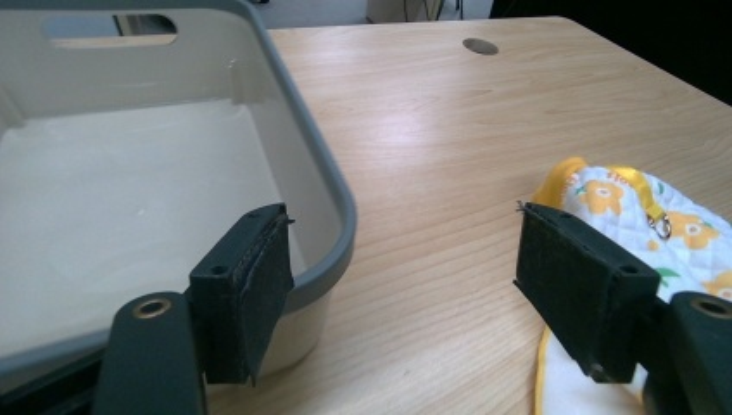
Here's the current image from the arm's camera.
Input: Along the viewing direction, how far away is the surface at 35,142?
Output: ~27.1 cm
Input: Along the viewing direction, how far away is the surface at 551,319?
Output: ~8.3 cm
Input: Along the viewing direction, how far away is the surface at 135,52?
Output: ~28.7 cm
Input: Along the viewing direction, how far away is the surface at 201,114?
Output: ~31.7 cm
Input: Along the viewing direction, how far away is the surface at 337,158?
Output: ~30.3 cm
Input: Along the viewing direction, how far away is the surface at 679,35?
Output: ~92.0 cm
